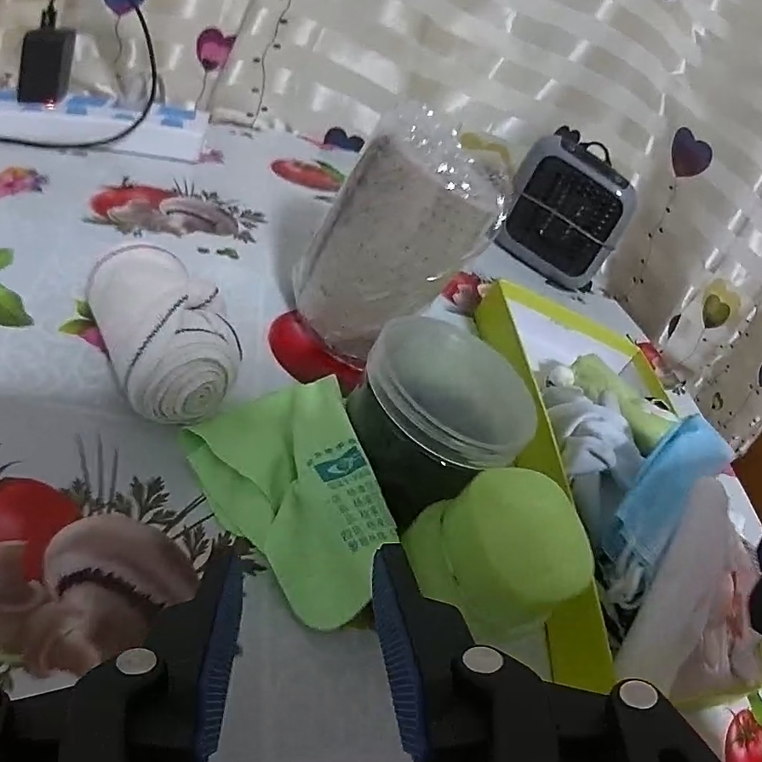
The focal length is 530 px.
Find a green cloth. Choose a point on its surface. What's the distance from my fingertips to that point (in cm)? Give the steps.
Where the fingertips would meet: pixel (302, 562), depth ~ 13.1 cm
Green cloth: pixel (287, 479), depth ~ 19.0 cm
Forward = object depth - fingertip depth = 19.0 - 13.1 = 5.9 cm
Right of the fingertips ~ -0.5 cm
Down from the fingertips ~ -1.5 cm
Total distance = sqrt(forward**2 + right**2 + down**2) = sqrt(5.9**2 + (-0.5)**2 + (-1.5)**2) = 6.1 cm
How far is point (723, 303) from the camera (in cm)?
57.4
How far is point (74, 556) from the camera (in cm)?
16.0
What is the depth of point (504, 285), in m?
0.338
